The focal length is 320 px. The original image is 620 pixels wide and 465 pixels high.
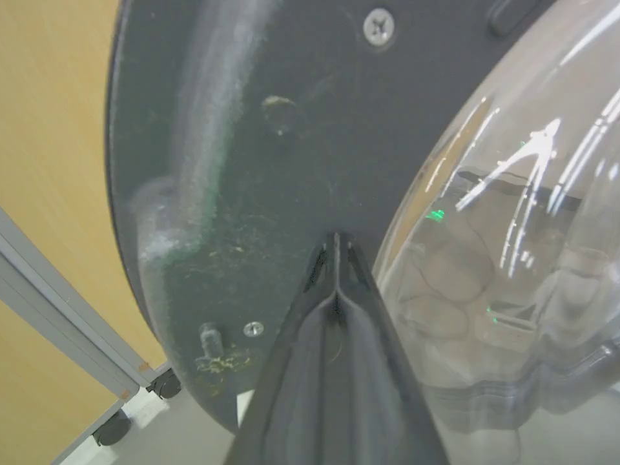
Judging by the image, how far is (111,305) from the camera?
612 mm

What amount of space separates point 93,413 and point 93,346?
0.522ft

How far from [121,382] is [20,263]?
1.025 feet

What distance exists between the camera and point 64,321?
22.90 inches

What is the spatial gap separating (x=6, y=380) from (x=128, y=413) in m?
0.247

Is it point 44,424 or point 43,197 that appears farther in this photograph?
point 44,424

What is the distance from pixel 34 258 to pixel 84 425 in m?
0.373

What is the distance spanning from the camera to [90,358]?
0.630 meters

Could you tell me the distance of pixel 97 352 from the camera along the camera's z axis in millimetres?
635

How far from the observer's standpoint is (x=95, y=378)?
0.646 m

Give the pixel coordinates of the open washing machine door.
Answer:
[243,193]

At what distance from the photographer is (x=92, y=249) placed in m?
0.563

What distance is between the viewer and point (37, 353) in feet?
1.876

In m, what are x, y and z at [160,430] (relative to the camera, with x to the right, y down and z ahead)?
(-0.305, 0.405, 0.672)

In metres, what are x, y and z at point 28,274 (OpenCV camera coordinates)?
(-0.446, 0.067, 0.529)

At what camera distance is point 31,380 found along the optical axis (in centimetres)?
58.2
